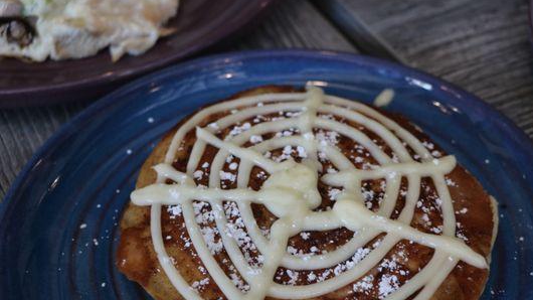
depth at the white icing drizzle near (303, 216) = 41.4 cm.
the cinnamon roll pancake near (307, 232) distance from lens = 41.5 cm.
